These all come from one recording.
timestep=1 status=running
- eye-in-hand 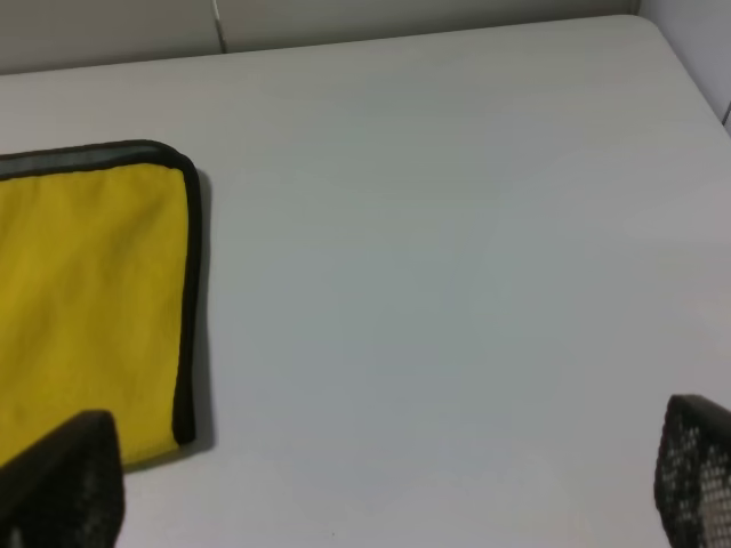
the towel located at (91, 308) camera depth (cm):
43.4
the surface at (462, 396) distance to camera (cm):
39.9
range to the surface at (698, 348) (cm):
41.0
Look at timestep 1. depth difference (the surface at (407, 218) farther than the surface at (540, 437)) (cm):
11.2
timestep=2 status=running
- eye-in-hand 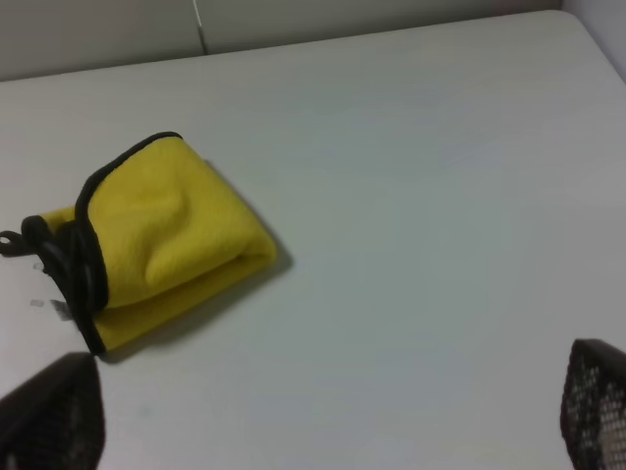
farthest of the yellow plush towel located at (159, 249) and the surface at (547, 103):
surface at (547, 103)
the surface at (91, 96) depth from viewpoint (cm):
60.9
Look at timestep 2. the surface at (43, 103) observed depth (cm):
60.9
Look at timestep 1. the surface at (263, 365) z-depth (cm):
42.2
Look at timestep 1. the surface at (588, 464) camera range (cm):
36.9
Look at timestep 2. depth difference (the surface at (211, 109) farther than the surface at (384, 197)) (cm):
9.3
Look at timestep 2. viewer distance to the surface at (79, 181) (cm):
52.9
